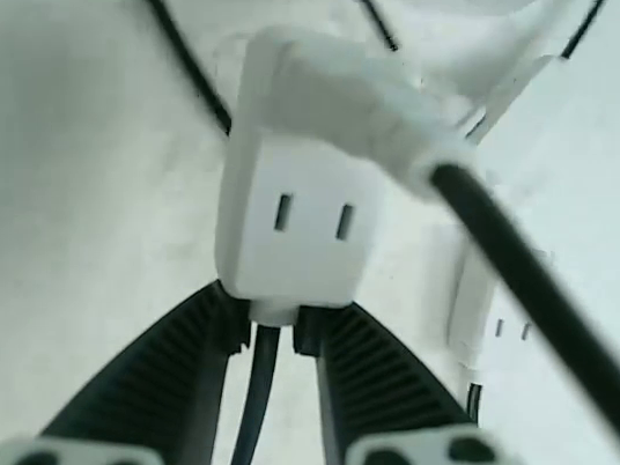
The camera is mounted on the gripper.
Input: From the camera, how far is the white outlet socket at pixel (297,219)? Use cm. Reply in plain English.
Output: Somewhere near 10.8cm.
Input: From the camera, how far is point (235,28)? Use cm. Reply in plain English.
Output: Somewhere near 17.6cm.
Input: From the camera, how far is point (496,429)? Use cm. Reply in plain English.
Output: Somewhere near 21.4cm.
